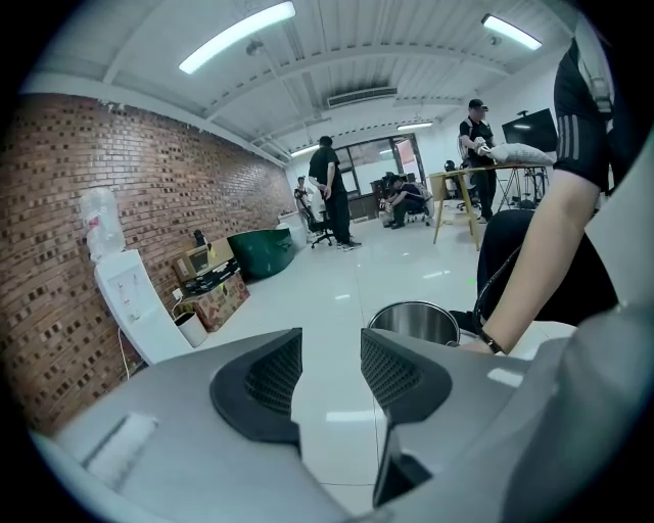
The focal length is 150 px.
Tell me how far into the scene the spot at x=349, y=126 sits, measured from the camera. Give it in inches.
138.7
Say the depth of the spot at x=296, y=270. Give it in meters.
1.950
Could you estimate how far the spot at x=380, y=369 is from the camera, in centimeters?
7.6
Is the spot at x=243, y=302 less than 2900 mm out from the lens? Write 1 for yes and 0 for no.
1
